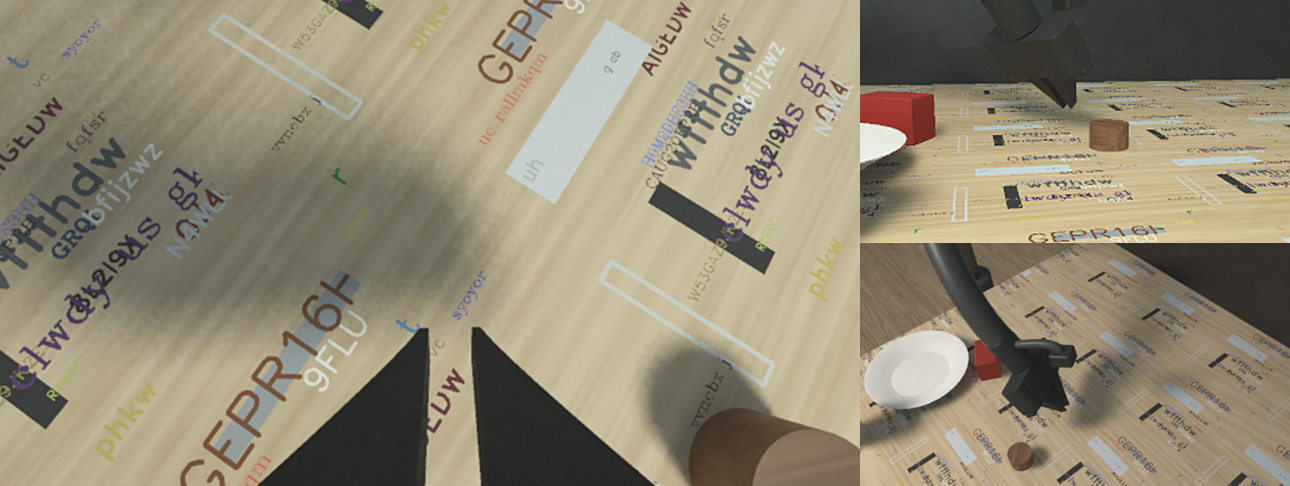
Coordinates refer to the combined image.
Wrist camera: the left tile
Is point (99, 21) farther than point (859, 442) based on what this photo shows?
Yes

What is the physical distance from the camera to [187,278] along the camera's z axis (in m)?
0.13

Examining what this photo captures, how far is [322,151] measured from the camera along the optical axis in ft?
0.46

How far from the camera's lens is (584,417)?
0.12 m

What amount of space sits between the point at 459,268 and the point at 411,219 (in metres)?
0.02

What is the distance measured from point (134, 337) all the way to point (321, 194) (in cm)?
7.6

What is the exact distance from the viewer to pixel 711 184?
0.14 metres

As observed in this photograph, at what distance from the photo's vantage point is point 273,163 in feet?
0.46

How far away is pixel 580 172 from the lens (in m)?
0.14

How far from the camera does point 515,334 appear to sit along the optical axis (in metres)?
0.13

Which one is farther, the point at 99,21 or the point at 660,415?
the point at 99,21

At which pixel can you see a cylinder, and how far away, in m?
[776,459], 0.101 m

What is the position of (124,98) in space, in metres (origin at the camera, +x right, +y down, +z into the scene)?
(-0.112, -0.053, 0.142)

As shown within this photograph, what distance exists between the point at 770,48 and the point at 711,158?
0.06m

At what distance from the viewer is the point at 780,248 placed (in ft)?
0.45

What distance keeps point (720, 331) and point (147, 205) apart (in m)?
0.20

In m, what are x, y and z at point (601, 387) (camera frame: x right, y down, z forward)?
(0.058, 0.049, 0.127)
